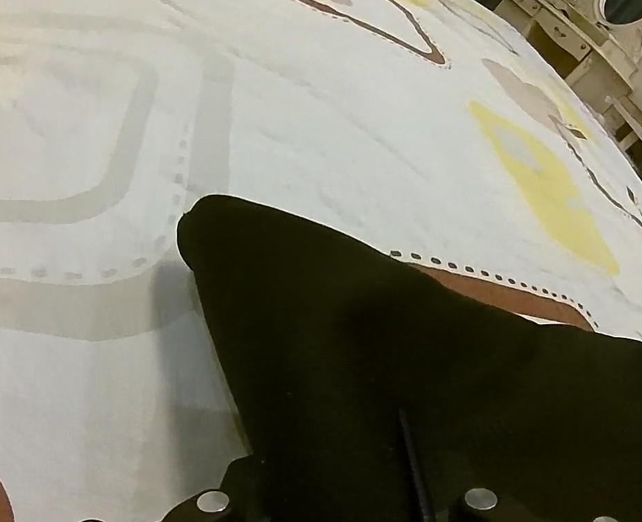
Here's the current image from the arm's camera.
(1) Is the point at column 473, row 180 or is the black pants at pixel column 411, row 376 the farther one from the camera?
Solution: The point at column 473, row 180
(2) How far does the wide bed at pixel column 20, row 336 lie from the point of view of this shot?
Solution: 107 mm
(3) what is distance of the point at column 616, row 232 to the camera
Solution: 441 mm
(4) Judge whether the point at column 117, row 69 lies more than 100 mm away from the camera.
Solution: Yes
(5) whats closer to the camera the point at column 41, row 142 or the point at column 487, row 57
Solution: The point at column 41, row 142
